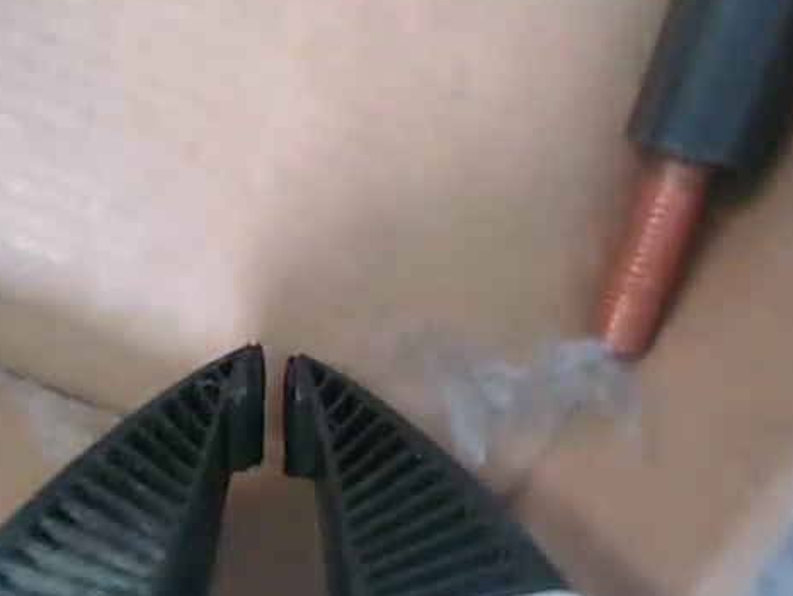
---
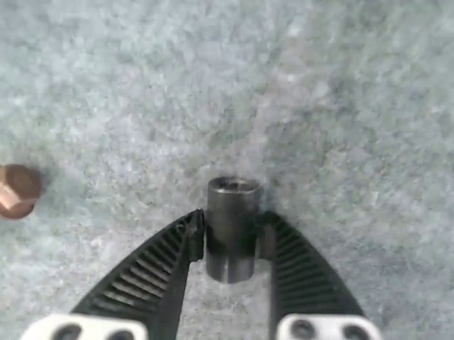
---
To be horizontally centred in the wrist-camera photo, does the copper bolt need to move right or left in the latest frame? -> Right
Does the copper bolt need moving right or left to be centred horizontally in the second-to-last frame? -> Left
